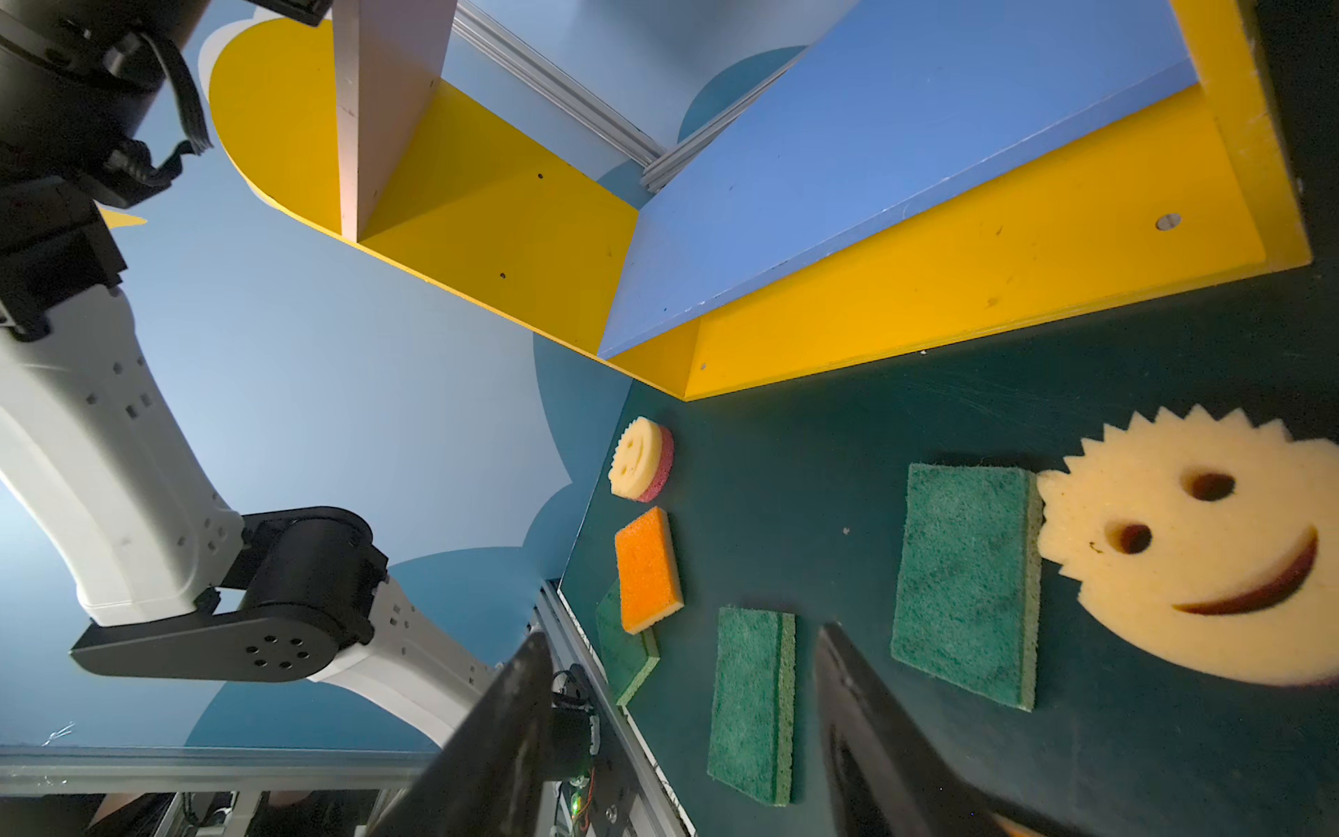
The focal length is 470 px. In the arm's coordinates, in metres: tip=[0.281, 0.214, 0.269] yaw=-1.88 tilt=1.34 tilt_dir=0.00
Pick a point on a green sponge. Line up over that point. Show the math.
Green sponge: at (969, 577)
Going straight down, the gripper lands at: (1120, 736)
Error right in the image ~ -0.028 m
Error up in the image ~ 0.072 m
Image right, in the arm's axes = (cos(yaw), sin(yaw)) = (cos(-1.88), sin(-1.88)) = (-0.304, -0.953)
Image up, in the arm's axes = (-sin(yaw), cos(yaw)) = (0.953, -0.304)
Move = error right * image right + error up * image up = -0.028 * (-0.304, -0.953) + 0.072 * (0.953, -0.304) = (0.077, 0.005) m
Goal = tip + move = (0.281, 0.214) + (0.077, 0.005) = (0.358, 0.219) m
Length of the move = sqrt(0.077**2 + 0.005**2) = 0.077 m
Lined up before the move (within 0.02 m)? 0.077 >= 0.02, so no
